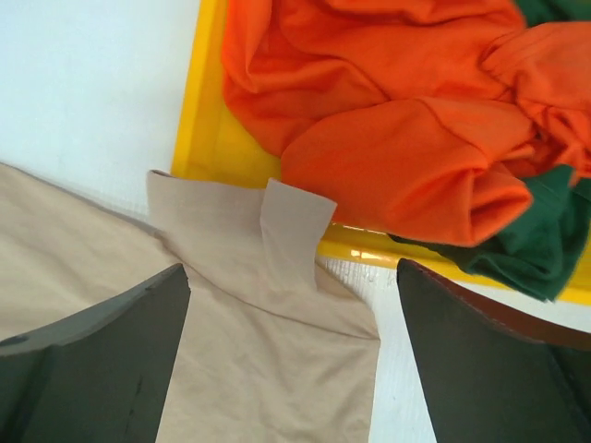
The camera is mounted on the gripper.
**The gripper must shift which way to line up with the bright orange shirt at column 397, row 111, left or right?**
Right

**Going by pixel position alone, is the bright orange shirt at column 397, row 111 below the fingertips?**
No

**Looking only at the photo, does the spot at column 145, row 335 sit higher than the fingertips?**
No

